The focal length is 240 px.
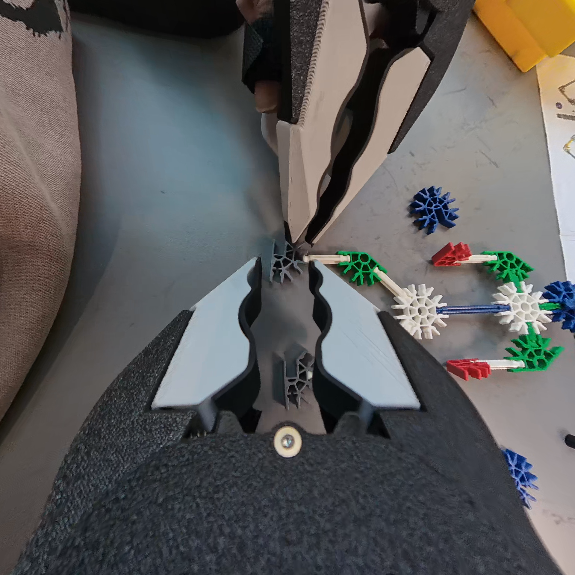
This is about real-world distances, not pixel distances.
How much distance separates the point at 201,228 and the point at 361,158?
0.104 metres

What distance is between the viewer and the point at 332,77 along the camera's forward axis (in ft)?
0.312

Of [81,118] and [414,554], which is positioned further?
[81,118]

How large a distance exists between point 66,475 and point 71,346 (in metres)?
0.115

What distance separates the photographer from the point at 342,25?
0.086 meters

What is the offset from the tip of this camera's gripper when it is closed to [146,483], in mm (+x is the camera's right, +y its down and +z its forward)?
(-27, 51, -107)

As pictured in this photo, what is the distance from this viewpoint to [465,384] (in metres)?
0.174

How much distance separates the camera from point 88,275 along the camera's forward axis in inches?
5.63

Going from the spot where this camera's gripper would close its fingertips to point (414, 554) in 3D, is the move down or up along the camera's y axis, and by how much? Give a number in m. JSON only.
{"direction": "down", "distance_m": 0.057}

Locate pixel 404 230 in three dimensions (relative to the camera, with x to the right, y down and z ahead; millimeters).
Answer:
(89, -43, 183)

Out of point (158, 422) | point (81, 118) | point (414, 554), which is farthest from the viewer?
point (81, 118)

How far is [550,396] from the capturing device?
18.4 centimetres

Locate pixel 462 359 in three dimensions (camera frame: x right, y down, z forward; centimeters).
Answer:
(12.3, 5.1, 17.0)

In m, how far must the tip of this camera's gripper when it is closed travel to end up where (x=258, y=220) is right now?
0.039

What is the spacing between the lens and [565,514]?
0.565 ft

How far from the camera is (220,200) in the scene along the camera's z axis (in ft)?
0.534

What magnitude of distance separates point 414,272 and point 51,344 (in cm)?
23.5

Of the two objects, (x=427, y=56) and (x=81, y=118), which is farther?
(x=81, y=118)

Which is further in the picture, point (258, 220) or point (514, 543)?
point (258, 220)

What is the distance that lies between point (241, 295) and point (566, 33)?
316 millimetres

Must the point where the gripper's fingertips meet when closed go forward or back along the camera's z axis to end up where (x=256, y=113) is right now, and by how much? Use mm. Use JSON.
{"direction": "forward", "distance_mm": 23}

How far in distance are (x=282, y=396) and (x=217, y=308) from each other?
0.085 m

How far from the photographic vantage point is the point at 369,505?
0.043 m

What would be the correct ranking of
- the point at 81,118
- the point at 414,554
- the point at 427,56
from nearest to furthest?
the point at 414,554, the point at 427,56, the point at 81,118

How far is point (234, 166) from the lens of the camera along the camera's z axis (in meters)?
0.168

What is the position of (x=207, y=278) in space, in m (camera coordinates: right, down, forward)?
(-0.051, -0.006, 0.154)

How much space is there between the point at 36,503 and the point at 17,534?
0.014m
